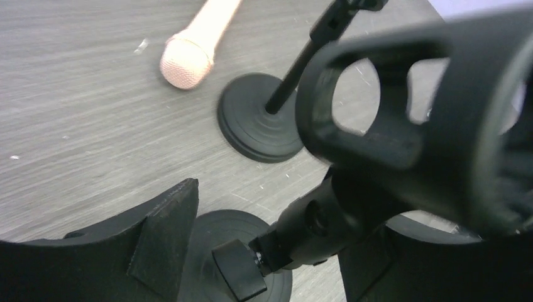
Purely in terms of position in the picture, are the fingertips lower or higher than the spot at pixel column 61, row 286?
higher
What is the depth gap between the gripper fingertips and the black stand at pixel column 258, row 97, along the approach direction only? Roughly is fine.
approx. 0.16 m
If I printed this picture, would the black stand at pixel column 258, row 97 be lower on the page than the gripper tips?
no
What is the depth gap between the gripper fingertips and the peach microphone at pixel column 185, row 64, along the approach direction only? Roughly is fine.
approx. 0.15 m
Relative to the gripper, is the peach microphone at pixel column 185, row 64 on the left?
yes
